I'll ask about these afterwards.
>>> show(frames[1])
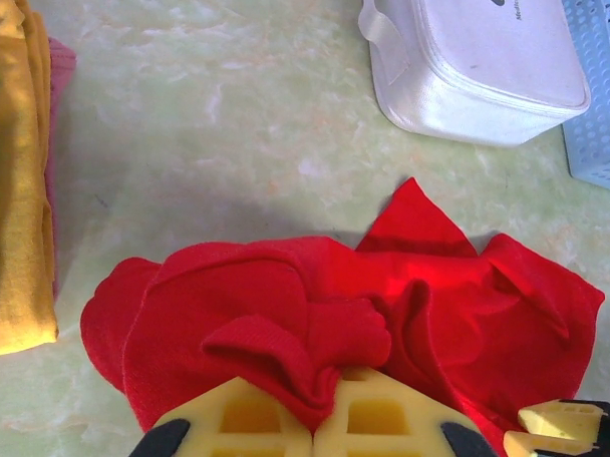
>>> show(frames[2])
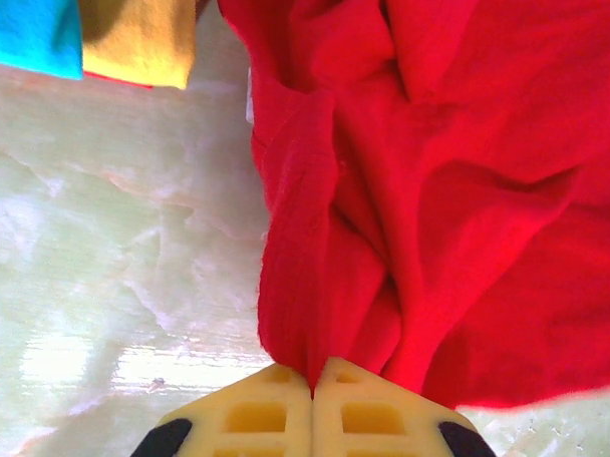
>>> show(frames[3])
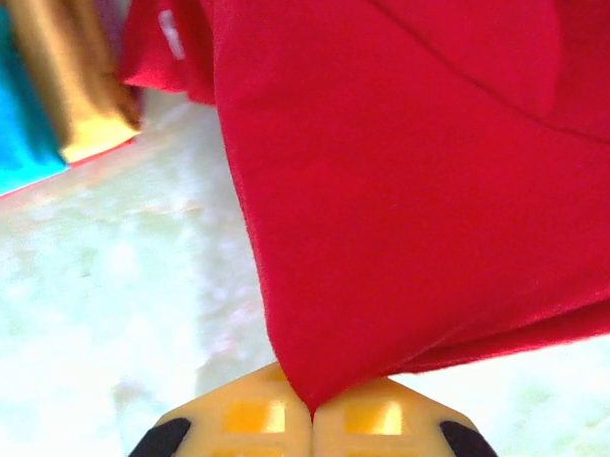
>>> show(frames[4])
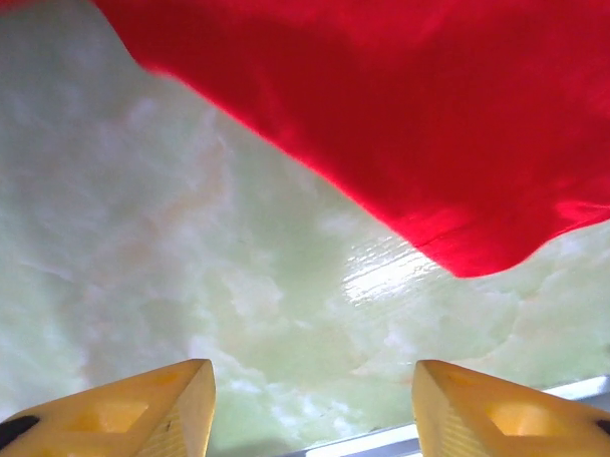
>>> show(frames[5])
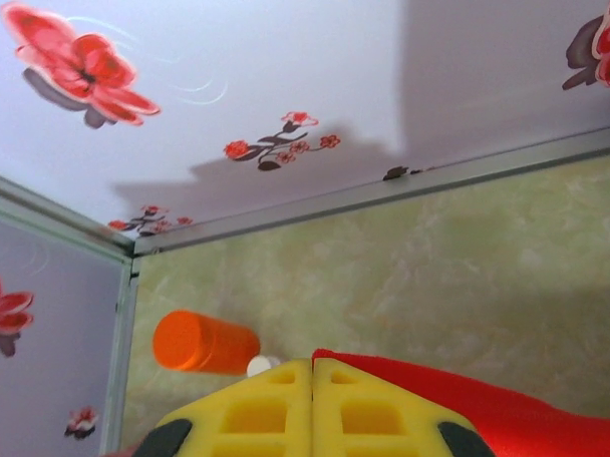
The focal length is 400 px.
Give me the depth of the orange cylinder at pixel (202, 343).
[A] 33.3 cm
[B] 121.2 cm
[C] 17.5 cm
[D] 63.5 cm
[A]
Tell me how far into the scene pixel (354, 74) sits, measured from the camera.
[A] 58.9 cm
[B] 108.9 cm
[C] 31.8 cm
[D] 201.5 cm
[C]
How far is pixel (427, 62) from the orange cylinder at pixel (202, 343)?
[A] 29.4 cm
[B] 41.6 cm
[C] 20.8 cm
[A]
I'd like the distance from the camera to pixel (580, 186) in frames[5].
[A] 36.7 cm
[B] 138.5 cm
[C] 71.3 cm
[A]
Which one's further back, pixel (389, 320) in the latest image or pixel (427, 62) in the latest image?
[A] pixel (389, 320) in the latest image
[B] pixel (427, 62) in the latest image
[A]
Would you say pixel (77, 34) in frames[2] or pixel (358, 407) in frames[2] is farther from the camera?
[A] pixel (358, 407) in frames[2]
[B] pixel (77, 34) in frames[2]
[B]
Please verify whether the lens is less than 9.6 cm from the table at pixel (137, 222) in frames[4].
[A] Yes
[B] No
[B]
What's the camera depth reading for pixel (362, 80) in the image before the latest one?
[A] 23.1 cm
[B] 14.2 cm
[B]
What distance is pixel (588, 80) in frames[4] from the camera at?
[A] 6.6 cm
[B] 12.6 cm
[B]
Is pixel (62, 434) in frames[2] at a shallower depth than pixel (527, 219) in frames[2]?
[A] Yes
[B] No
[A]
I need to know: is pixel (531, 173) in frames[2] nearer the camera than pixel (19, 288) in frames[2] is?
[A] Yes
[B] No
[B]
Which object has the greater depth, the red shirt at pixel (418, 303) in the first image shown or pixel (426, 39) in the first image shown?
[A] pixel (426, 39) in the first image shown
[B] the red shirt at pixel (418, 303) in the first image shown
[A]
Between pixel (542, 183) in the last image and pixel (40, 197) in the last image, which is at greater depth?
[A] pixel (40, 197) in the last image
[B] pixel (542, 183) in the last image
[A]
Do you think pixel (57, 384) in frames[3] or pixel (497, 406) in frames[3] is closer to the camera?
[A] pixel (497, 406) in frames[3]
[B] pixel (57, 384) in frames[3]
[A]
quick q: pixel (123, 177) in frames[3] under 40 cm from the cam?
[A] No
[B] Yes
[B]
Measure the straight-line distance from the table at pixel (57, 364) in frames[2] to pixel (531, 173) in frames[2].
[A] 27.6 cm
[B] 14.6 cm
[A]
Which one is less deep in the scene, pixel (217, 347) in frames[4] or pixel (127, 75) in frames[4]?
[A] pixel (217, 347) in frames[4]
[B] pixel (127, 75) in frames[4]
[B]
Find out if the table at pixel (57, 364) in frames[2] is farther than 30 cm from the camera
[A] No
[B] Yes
[A]
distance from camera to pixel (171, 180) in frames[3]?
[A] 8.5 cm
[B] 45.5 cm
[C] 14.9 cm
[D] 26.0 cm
[D]
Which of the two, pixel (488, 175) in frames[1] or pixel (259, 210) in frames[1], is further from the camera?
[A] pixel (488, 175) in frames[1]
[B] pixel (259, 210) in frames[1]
[A]
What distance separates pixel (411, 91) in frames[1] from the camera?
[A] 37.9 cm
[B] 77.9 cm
[A]
